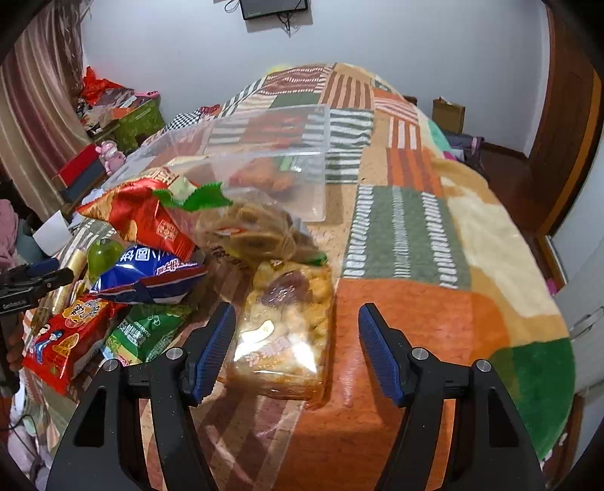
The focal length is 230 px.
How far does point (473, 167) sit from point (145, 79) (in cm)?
244.3

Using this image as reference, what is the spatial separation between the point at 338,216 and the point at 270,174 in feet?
0.24

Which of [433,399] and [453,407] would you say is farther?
[453,407]

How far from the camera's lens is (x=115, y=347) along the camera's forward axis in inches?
4.51

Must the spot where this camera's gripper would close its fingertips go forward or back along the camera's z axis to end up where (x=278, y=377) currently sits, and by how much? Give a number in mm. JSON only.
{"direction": "back", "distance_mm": 35}

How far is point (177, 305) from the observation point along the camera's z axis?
0.14m

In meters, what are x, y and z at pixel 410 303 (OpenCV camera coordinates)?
(0.075, 0.034, 0.136)

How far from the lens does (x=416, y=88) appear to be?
3.739ft

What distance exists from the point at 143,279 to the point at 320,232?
14.2 cm

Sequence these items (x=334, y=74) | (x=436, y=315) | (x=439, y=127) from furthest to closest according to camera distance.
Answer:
(x=439, y=127), (x=334, y=74), (x=436, y=315)

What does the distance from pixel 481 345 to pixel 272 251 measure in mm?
153

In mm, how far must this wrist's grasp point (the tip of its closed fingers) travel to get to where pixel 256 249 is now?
44

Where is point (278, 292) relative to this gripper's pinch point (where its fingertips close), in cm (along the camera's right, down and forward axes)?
(-1.0, -1.4, -0.5)

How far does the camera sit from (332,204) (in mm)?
226

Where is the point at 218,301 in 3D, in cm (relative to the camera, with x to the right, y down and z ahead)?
(-5.4, 3.6, 15.7)

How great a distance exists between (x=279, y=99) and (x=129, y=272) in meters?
0.51

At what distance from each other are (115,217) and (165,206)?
47mm

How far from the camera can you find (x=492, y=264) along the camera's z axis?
0.15m

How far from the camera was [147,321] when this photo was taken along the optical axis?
127 millimetres

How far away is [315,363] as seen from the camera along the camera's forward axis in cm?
9.9

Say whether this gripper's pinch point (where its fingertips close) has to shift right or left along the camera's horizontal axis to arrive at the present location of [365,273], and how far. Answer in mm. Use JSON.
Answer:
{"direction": "right", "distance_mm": 48}

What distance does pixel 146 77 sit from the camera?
1164 mm

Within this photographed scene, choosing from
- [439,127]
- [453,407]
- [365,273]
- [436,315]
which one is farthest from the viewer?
[439,127]

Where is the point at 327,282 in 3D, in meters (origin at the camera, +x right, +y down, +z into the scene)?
(0.018, 0.018, 0.129)

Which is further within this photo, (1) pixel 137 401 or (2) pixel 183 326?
(2) pixel 183 326

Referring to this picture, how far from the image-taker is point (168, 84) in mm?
1250
